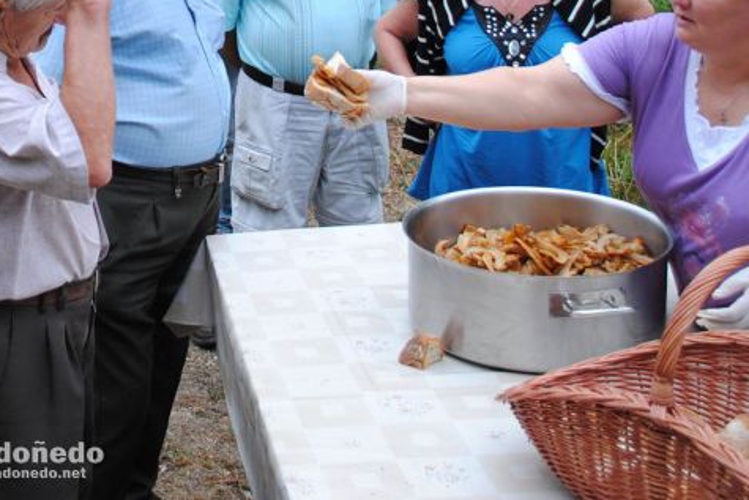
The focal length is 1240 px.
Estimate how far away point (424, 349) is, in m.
2.397
